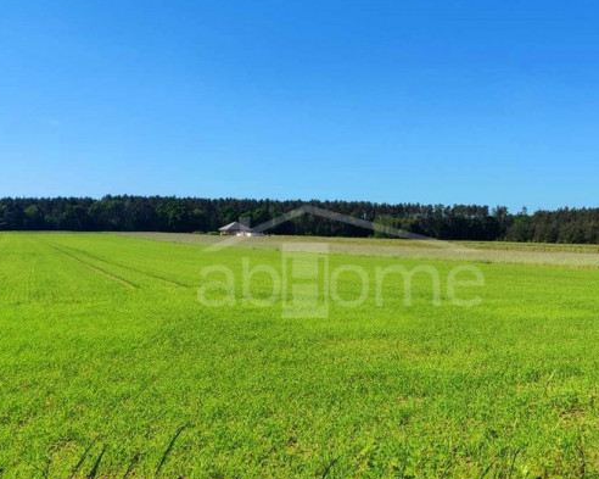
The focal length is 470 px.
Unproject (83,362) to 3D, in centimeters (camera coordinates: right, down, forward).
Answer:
(-587, 339, 1339)

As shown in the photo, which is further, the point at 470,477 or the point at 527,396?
the point at 527,396

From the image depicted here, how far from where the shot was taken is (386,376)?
1188 centimetres

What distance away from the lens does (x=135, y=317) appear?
68.0 feet

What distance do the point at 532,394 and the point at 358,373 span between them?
422 cm

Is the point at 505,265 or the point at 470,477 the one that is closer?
the point at 470,477

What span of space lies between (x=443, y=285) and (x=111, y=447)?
3122 centimetres

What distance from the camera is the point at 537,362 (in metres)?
12.9

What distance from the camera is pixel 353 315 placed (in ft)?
70.2

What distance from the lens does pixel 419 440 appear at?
25.2 feet

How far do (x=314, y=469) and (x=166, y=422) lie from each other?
3449 millimetres

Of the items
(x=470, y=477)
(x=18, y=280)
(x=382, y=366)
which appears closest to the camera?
(x=470, y=477)

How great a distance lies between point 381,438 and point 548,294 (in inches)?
1062

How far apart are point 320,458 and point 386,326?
1202 centimetres

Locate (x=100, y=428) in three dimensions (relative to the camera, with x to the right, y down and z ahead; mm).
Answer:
(-3529, 3387, 8659)

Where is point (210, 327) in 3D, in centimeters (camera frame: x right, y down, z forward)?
(-339, 340, 1845)

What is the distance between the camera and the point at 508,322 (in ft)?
64.3

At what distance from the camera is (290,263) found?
183 feet

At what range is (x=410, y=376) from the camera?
1181 cm

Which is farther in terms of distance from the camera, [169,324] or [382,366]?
[169,324]

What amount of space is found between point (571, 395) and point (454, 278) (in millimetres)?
33461

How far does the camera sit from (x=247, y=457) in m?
7.33

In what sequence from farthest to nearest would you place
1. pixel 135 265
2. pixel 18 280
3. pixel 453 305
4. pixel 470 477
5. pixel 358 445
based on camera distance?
pixel 135 265
pixel 18 280
pixel 453 305
pixel 358 445
pixel 470 477
